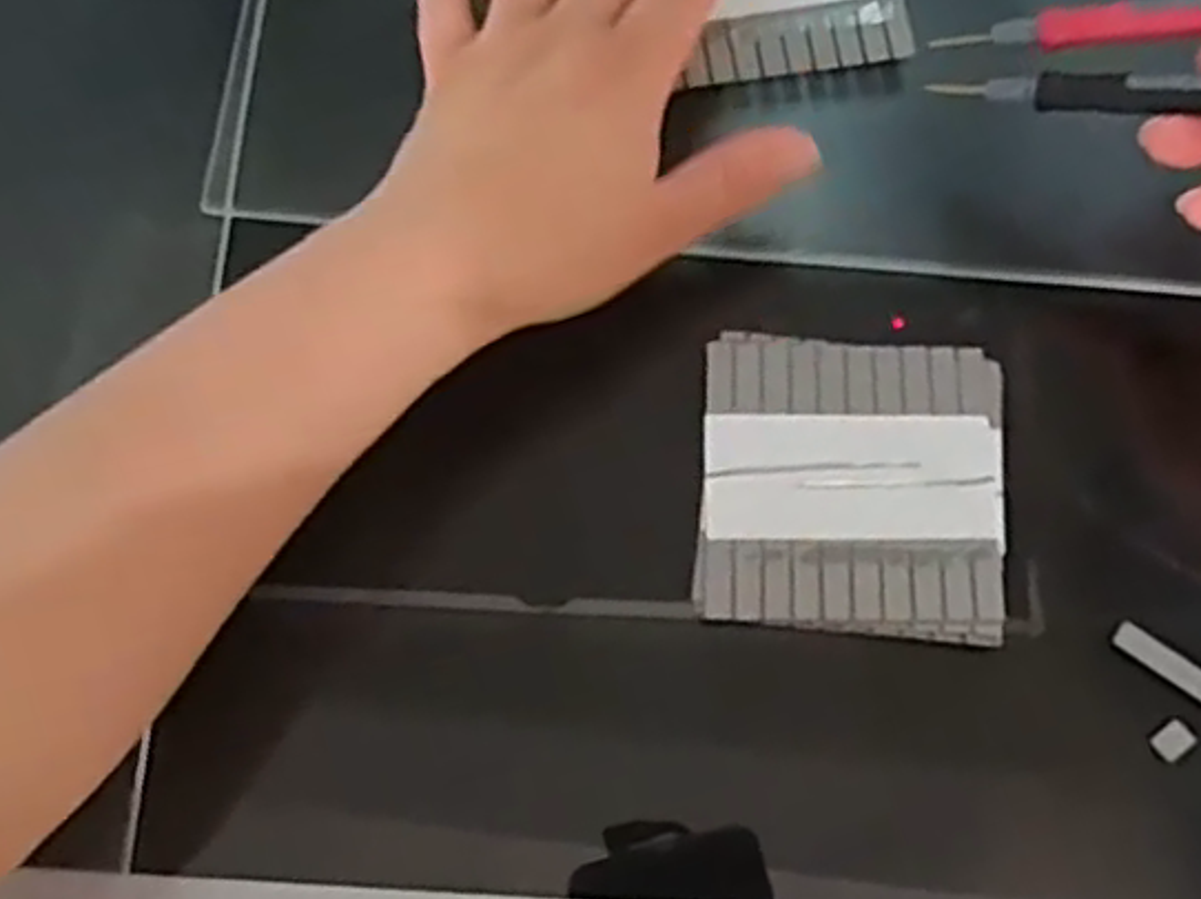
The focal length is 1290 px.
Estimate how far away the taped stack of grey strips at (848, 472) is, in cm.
34.5
